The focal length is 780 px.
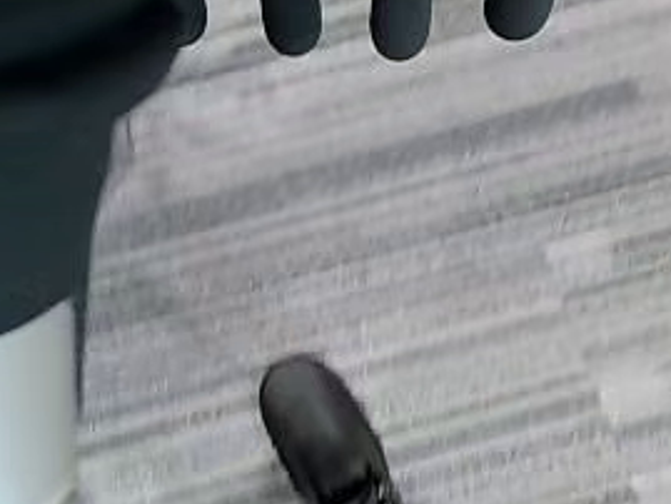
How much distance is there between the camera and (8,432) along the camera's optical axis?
5.90 inches

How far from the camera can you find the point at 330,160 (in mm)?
598

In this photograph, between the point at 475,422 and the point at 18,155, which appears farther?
the point at 475,422

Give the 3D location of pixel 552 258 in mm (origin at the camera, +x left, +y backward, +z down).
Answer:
(-162, -589, 4)

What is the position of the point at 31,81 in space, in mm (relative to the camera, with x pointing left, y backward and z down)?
(27, -70, -15)

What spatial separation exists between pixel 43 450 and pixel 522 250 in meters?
0.476

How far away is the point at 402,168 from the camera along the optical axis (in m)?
0.599

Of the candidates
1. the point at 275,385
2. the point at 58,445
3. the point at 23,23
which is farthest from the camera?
the point at 275,385

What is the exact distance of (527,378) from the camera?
0.575 meters

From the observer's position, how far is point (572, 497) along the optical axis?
22.21 inches

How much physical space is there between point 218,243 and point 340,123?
13.2 cm

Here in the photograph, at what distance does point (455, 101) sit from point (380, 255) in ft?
0.447

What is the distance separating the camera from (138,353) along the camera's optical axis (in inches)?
22.41

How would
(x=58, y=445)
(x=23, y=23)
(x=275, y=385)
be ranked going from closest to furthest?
(x=23, y=23) → (x=58, y=445) → (x=275, y=385)

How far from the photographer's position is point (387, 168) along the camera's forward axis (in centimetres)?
59.8

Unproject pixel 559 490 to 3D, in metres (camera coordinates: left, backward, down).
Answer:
(-0.159, -0.565, 0.168)

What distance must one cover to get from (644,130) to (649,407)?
208mm

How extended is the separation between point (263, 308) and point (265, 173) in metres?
0.103

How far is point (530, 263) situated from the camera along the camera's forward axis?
0.588m

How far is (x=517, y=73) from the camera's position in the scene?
613 millimetres

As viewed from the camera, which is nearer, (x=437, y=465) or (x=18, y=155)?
(x=18, y=155)

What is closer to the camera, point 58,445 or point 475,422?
point 58,445

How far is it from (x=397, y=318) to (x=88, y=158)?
50.3cm
